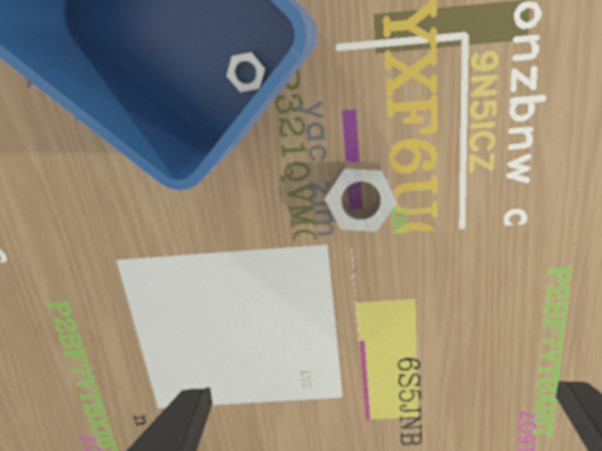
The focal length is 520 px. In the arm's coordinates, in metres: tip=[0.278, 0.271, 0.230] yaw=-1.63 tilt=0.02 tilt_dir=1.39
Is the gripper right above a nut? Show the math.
Nut: at (368, 214)
Spot straight below the gripper: (364, 205)
Gap right in the picture: about 0.001 m
Gap up in the picture: about -0.001 m
Picture right, in the arm's axes = (cos(yaw), sin(yaw)) = (cos(-1.63), sin(-1.63)) = (-0.059, -0.998)
Picture up, in the arm's axes = (-sin(yaw), cos(yaw)) = (0.998, -0.059)
Move = gap right * picture right + gap up * picture up = 0.001 * (-0.059, -0.998) + (-0.001) * (0.998, -0.059) = (-0.001, -0.001) m
New position = tip + move = (0.278, 0.271) + (-0.001, -0.001) = (0.277, 0.270) m
Length of the move = sqrt((-0.001)^2 + (-0.001)^2) = 0.001 m
Lined up (within 0.02 m)? 0.001 < 0.02, so yes
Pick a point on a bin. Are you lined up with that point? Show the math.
Bin: at (147, 53)
Spot straight below the gripper: (364, 205)
Gap right in the picture: about -0.105 m
Gap up in the picture: about 0.080 m
Picture right, in the arm's axes = (cos(yaw), sin(yaw)) = (cos(-1.63), sin(-1.63)) = (-0.059, -0.998)
Picture up, in the arm's axes = (-sin(yaw), cos(yaw)) = (0.998, -0.059)
Move = gap right * picture right + gap up * picture up = -0.105 * (-0.059, -0.998) + 0.080 * (0.998, -0.059) = (0.086, 0.100) m
New position = tip + move = (0.278, 0.271) + (0.086, 0.100) = (0.364, 0.371) m
Length of the move = sqrt(0.086^2 + 0.100^2) = 0.132 m
Lined up (within 0.02 m)? 0.132 >= 0.02, so no
